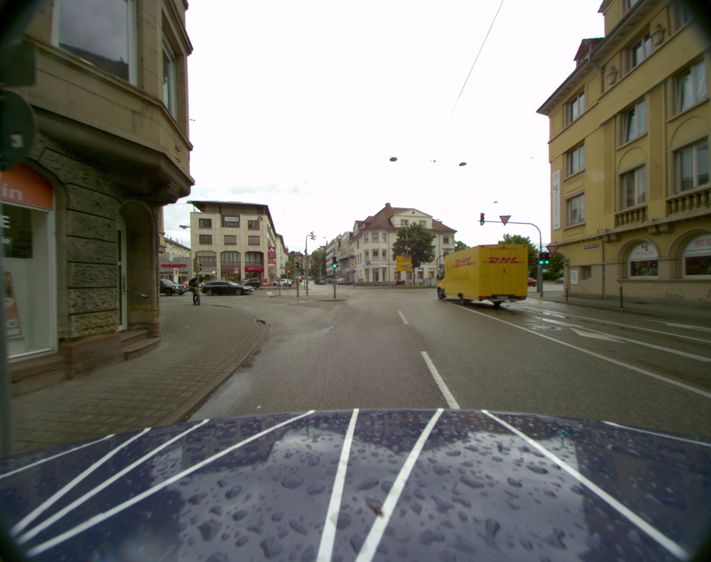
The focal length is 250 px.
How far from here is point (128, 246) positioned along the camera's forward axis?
211 inches

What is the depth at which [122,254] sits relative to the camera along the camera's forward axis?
5.20 meters

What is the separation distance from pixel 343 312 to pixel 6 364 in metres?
9.21

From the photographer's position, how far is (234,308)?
14.4 meters

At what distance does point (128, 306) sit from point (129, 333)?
0.58m

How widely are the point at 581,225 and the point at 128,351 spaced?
71.8ft

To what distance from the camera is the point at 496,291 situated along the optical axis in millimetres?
10526

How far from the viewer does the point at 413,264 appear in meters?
44.5

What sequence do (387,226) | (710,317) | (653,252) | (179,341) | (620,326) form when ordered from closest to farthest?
1. (179,341)
2. (620,326)
3. (710,317)
4. (653,252)
5. (387,226)

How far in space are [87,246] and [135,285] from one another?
1743 millimetres

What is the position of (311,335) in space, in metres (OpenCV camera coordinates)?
(-1.33, 1.51, 7.33)

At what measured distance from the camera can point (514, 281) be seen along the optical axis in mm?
10497

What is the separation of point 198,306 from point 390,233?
3912 centimetres

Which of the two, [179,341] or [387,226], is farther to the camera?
[387,226]

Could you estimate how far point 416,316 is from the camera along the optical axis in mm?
9732

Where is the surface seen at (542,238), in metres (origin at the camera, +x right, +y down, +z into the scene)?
(12.74, -3.13, 17.18)

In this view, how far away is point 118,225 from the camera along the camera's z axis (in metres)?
4.90

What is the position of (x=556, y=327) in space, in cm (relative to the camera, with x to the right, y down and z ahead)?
(584, 127, 732)

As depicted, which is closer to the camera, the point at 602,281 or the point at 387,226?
the point at 602,281

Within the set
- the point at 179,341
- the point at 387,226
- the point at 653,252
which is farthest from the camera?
the point at 387,226

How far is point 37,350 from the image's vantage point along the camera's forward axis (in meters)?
3.61

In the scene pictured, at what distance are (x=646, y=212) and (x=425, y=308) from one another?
36.4 ft

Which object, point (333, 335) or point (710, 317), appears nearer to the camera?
point (333, 335)
